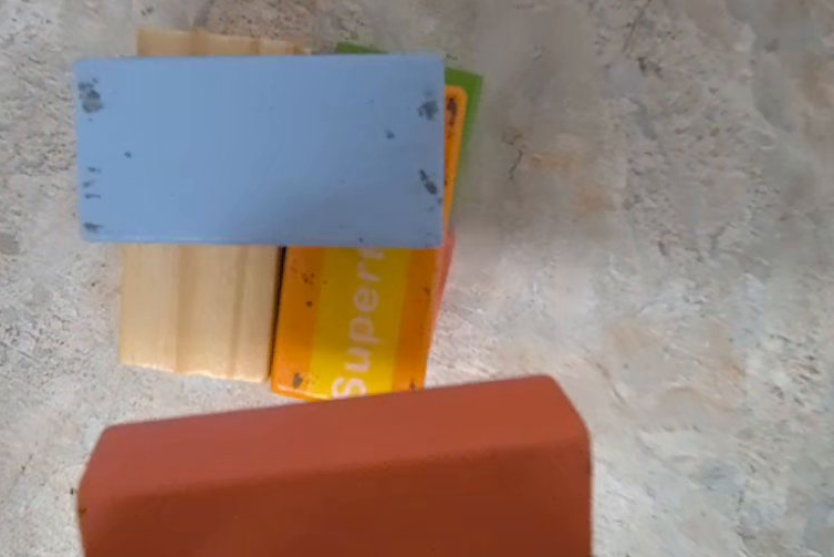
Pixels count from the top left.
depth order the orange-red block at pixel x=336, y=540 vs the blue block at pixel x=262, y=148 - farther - the blue block
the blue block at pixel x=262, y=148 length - 0.060 m
